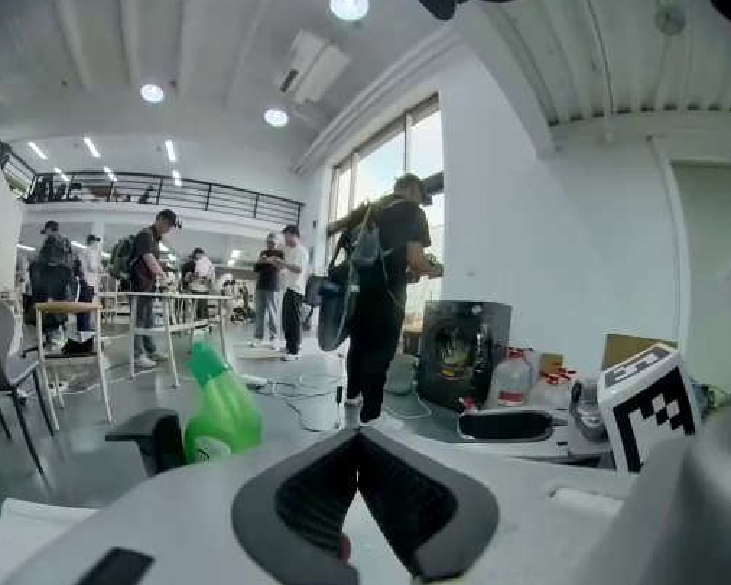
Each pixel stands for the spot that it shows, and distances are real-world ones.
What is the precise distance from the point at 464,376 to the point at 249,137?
6795mm

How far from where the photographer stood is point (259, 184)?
511.0 centimetres

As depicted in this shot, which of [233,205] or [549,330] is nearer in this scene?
[549,330]

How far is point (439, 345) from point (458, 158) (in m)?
2.25

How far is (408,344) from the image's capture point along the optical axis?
2.35 m

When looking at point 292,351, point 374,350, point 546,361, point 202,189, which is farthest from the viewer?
point 202,189

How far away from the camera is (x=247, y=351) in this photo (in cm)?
268.0

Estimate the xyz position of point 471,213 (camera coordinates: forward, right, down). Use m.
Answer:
(2.247, 1.170, -0.896)

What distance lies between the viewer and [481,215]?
2.15 metres

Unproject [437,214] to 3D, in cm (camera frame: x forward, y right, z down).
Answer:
(298.6, 101.5, -112.4)

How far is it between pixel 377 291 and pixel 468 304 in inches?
29.75

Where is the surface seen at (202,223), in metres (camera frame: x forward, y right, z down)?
(4.330, -3.781, -1.718)

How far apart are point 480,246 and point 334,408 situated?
2.10 metres

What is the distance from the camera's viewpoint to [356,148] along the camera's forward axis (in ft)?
14.92

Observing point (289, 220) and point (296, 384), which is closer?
point (296, 384)

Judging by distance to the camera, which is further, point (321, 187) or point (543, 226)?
point (321, 187)

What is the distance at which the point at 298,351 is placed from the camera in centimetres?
264.0

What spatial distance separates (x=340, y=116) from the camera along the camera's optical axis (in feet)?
12.73

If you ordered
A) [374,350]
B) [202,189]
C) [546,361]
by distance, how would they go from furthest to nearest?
1. [202,189]
2. [546,361]
3. [374,350]

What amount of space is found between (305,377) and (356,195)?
3.94 metres

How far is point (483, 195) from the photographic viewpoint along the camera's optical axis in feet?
7.02

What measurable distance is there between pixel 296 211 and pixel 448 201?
454.6 centimetres

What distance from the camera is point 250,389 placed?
155.9 cm
